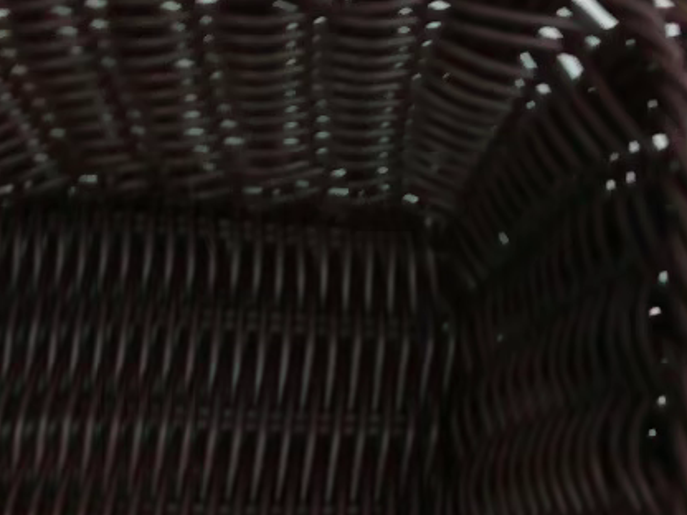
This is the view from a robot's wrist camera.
Judge whether the spot at <113, 491> lies more than 25 in away from the camera. (yes/no)
No.

What distance separates the spot at <459, 38> from the camera (inches)? Round it.
In camera coordinates, the spot at <459, 38> has a depth of 9 in.

What depth does the camera see the spot at <504, 78> at (inches)? Round it.
The estimated depth of the spot at <504, 78> from the camera is 10 in.

What's the camera's distance to the spot at <75, 218> (inches)? Round it.
The spot at <75, 218> is at a depth of 11 in.

